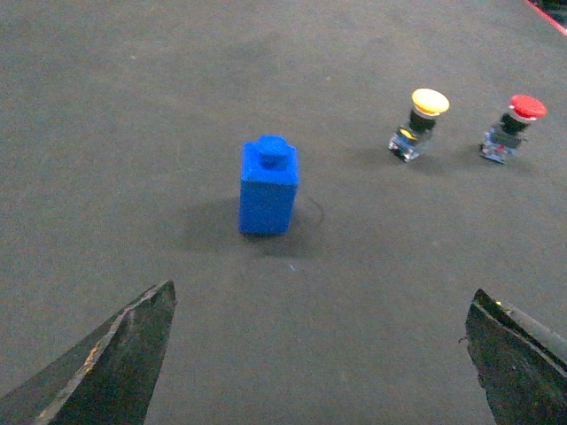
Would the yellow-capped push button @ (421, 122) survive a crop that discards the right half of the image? no
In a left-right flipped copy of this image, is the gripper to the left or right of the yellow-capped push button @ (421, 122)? right
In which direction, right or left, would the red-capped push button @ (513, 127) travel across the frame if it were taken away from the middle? right
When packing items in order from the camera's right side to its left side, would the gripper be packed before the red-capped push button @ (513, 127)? no
